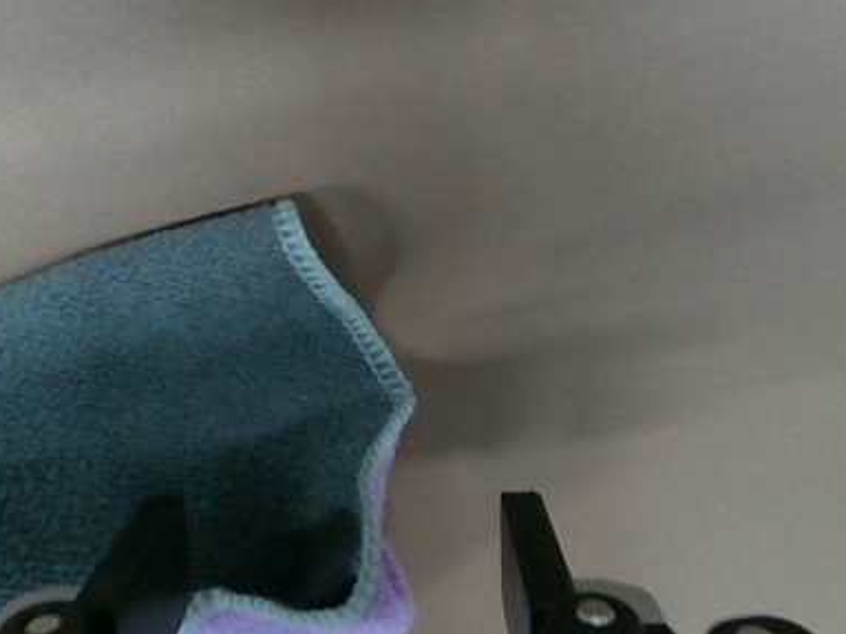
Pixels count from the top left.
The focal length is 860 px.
The TCP must translate sideways to align with the towel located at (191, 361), by 35 millimetres left.
The forward offset of the towel from the gripper's fingertips along the gripper's pointing direction is 26 millimetres.
